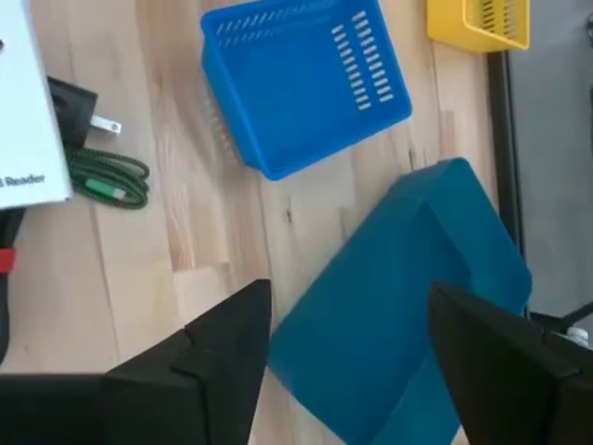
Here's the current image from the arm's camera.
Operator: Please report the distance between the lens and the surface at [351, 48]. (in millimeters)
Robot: about 352 millimeters
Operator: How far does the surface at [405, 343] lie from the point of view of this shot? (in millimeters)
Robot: about 417 millimeters
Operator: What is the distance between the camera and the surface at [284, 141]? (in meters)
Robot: about 0.342 meters
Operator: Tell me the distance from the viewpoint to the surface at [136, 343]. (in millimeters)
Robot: about 286 millimeters
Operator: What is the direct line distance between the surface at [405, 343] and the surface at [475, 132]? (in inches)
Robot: about 10.2 inches
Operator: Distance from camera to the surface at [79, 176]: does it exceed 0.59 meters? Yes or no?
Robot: no
